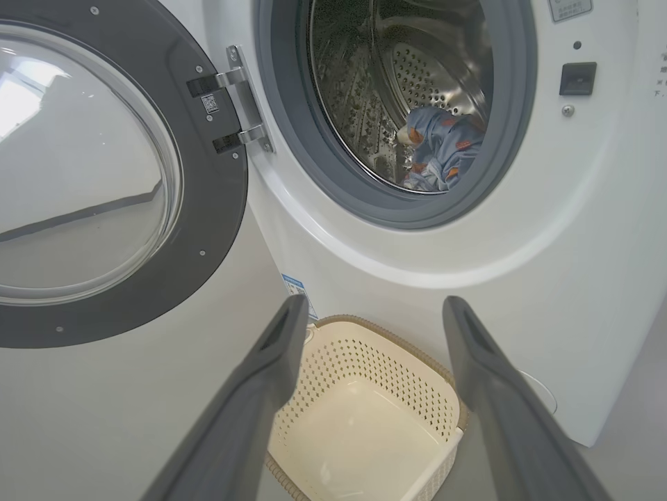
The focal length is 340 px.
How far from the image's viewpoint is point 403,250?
1.483 ft

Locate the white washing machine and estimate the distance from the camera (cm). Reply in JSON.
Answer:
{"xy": [616, 230], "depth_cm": 24.5}

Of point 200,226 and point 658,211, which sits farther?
point 200,226

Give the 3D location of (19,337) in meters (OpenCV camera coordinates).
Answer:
(-0.388, 0.108, 0.435)

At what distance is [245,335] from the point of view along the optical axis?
2.495 feet

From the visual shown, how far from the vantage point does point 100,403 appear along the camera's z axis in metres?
0.71

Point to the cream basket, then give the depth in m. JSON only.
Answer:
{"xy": [366, 410], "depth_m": 0.556}

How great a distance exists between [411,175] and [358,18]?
29.9 cm

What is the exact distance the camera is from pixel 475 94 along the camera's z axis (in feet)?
1.84

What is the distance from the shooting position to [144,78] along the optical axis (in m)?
0.40

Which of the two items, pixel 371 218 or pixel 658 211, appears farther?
pixel 371 218

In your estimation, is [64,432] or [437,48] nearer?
[437,48]

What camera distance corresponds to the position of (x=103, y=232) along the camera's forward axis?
0.42 m

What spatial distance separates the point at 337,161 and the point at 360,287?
0.20m

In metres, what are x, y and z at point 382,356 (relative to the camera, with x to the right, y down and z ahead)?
(0.076, 0.166, 0.527)

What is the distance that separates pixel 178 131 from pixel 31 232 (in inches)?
7.64

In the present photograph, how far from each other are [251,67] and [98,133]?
0.19m

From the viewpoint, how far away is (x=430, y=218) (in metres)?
0.39

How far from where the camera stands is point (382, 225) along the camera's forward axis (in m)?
0.45
